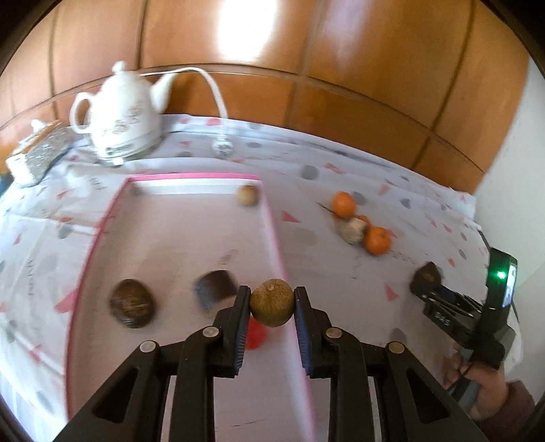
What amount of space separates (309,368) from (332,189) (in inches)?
12.54

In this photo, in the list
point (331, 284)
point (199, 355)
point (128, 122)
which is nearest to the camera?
point (199, 355)

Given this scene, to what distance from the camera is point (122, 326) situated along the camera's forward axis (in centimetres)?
13.7

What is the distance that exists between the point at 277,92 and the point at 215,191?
287 millimetres

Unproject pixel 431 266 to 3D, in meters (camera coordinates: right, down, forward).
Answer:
(0.238, 0.044, 0.241)

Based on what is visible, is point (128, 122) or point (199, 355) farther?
point (128, 122)

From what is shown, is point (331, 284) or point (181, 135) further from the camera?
point (181, 135)

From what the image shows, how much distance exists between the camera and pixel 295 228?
0.857 feet

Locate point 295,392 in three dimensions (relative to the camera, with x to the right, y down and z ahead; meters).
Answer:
(0.020, 0.121, 0.129)

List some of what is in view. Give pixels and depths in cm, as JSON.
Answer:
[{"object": "white kettle", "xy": [119, 116], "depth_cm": 23.6}, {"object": "dark round fruit", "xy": [132, 303], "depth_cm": 13.4}, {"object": "red fruit", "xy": [256, 334], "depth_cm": 14.4}, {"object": "dark cut chunk", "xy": [215, 290], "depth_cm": 14.9}, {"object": "tray", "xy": [273, 235], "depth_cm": 20.3}, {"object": "small pale fruit", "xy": [247, 194], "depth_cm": 25.3}]

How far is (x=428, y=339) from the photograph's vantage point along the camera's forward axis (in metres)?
0.182

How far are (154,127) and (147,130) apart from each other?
19 mm

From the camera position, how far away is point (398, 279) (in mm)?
242

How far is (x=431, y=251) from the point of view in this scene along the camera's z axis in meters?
0.303

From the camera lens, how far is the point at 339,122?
1.371 feet

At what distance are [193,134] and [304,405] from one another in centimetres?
47.4

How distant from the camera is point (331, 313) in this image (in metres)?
0.192

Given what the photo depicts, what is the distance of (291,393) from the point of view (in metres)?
0.131
